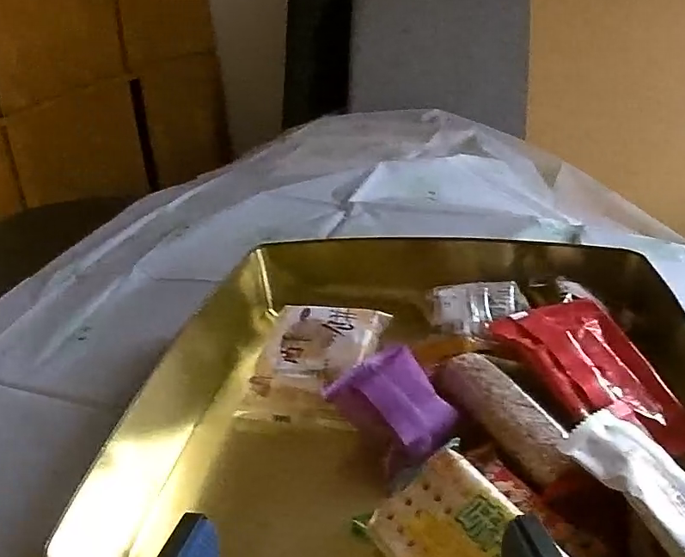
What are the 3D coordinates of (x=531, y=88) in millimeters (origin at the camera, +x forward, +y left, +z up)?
(935, -356, 382)

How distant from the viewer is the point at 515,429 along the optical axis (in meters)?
0.223

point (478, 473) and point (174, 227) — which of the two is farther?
point (174, 227)

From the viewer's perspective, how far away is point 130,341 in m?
0.376

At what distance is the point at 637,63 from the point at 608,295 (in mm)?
760

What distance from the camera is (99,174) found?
108.4 centimetres

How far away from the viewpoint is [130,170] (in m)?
1.174

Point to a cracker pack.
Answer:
(449, 548)

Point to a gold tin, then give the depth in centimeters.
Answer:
[165,398], 25.3 centimeters

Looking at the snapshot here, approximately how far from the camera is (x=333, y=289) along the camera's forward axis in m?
0.383

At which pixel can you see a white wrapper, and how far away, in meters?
(646, 484), 0.167 meters

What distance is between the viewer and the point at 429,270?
0.365 m

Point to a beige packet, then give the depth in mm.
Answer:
[324, 342], 298 mm

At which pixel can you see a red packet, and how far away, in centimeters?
(586,355), 24.2 centimeters

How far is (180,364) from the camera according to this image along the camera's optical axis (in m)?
0.272

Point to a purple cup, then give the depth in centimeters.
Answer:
[393, 398], 24.0 centimeters

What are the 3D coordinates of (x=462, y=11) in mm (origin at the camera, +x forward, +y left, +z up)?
(959, -233, 552)

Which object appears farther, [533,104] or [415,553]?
[533,104]

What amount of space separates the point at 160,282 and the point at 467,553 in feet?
1.208

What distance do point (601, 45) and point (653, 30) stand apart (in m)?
0.115

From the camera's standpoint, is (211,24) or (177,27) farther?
(211,24)

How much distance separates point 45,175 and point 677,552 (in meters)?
1.123

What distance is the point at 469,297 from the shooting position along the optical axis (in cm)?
30.0
